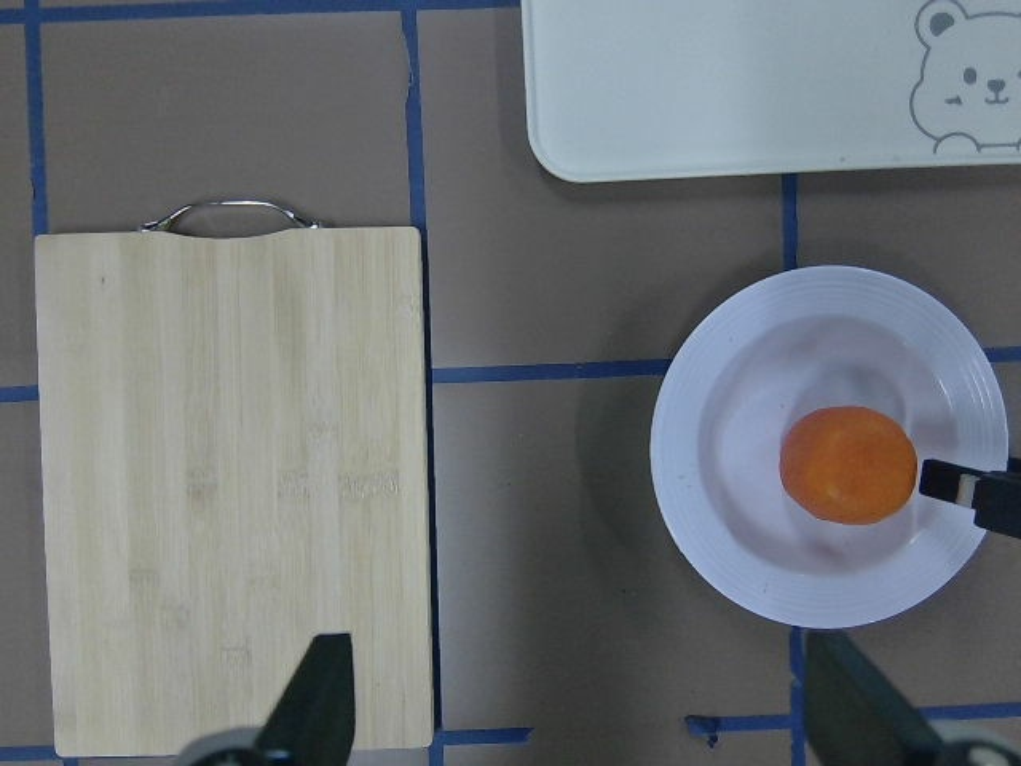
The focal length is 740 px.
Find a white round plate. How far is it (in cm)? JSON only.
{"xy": [823, 335], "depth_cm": 46.7}
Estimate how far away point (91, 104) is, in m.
0.474
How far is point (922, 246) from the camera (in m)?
0.487
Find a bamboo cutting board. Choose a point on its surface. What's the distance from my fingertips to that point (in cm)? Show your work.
Where the fingertips would meet: pixel (572, 651), depth ≈ 16.0 cm
Bamboo cutting board: pixel (232, 383), depth ≈ 47.0 cm
Ahead = object depth - fingertip depth = 47.0 - 16.0 = 31.0 cm
Right of the fingertips ≈ -19.2 cm
Down from the fingertips ≈ -5.9 cm
Total distance = √(ahead² + right² + down²) = √(31.0² + (-19.2)² + (-5.9)²) = 36.9 cm
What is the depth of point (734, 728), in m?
0.493
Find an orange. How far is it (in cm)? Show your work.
Position in the image: (849, 461)
Edge pixels: (848, 407), (848, 524)
Apparent size = 524 - 407 = 117 px
True size ≈ 6.7 cm
Depth = focal length × true size / apparent size = 740 × 6.7 / 117 = 42.4 cm
